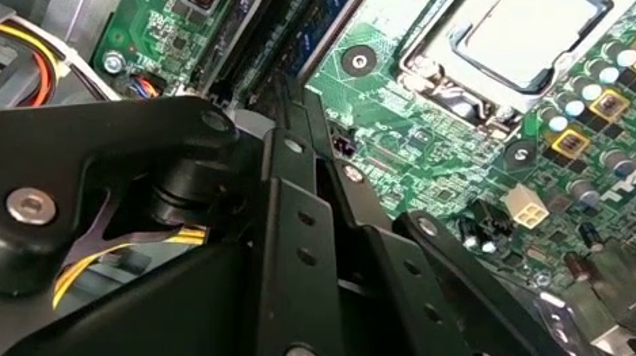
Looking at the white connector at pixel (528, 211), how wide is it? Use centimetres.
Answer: Just about 1.6 centimeters.
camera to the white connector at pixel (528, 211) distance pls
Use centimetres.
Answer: Somewhere near 20.5 centimeters.
